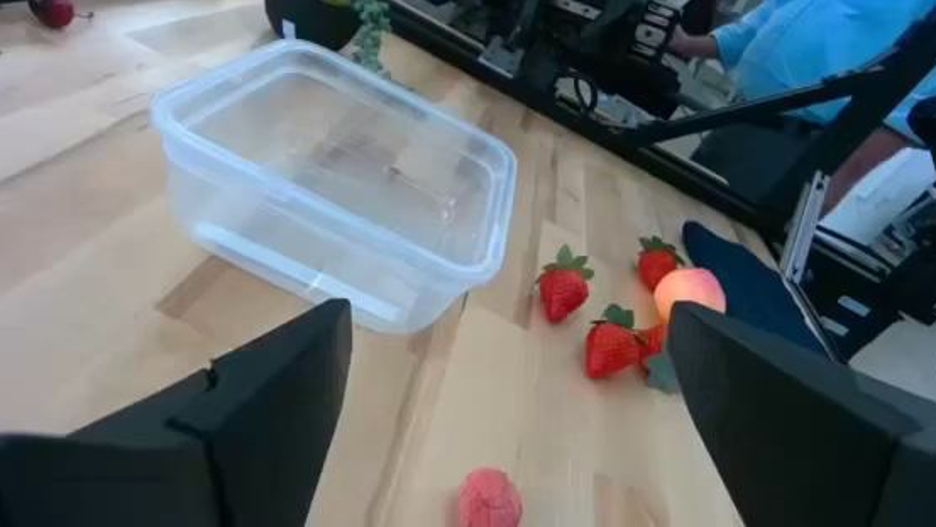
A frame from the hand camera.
1. Is the fingertip distance to the red strawberry located at [659, 258] shorter than 20 cm? Write 1 for yes and 0 for no.
0
